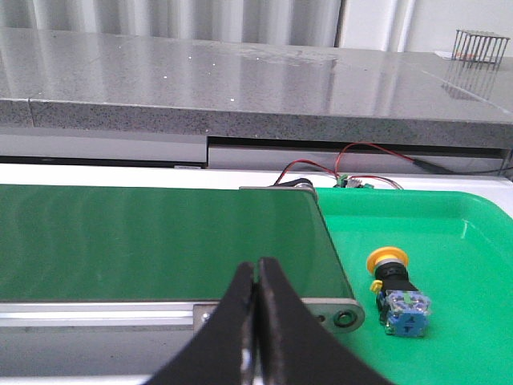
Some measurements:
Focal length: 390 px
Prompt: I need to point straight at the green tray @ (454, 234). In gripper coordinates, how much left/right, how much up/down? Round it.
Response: Right 9 in, then down 6 in.

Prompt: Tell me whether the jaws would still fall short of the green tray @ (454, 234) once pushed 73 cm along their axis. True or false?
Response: False.

